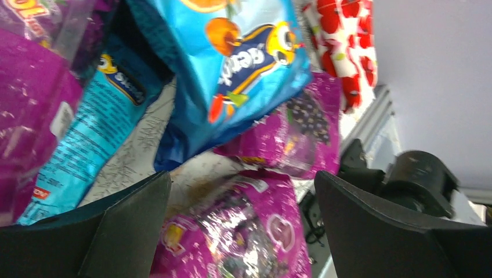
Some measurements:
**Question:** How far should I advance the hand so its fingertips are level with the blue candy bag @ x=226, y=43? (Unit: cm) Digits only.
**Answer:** 4.7

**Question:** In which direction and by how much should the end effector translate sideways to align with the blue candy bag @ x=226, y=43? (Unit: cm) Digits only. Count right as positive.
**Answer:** -0.9

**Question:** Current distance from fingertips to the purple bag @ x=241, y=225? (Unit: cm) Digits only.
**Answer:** 6.8

